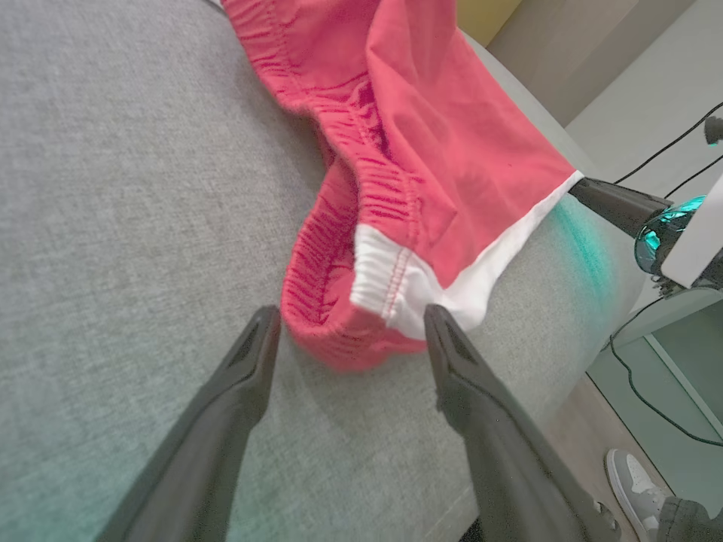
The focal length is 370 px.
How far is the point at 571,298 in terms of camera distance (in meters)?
0.26

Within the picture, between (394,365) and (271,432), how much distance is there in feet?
0.18

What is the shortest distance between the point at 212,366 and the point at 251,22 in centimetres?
13.7

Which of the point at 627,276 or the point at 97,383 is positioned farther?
the point at 627,276

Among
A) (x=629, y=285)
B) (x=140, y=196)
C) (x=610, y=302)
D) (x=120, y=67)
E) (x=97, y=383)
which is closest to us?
(x=97, y=383)

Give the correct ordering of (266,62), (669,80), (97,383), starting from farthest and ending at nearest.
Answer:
1. (669,80)
2. (266,62)
3. (97,383)

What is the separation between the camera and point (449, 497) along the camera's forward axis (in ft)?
0.43

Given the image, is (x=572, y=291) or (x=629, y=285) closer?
(x=572, y=291)

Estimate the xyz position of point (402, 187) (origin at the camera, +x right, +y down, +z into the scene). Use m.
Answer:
(0.012, -0.024, 0.109)

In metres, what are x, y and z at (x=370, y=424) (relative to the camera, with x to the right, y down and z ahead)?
(0.003, 0.053, 0.124)

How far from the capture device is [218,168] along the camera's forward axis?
0.13 meters

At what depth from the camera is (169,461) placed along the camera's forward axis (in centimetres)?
5.8

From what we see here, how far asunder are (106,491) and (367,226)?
0.290ft

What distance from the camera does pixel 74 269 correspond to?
9.2 centimetres

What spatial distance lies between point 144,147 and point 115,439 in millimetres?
91

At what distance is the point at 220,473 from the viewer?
0.204 feet

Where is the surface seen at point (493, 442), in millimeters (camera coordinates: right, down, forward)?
(24, 32, 67)

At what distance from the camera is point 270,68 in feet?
0.50

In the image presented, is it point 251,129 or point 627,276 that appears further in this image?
point 627,276

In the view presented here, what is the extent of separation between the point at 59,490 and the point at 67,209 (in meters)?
0.07

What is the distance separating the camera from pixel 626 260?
37.6cm

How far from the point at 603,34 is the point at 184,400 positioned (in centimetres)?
98.3

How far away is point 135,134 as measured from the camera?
0.12m
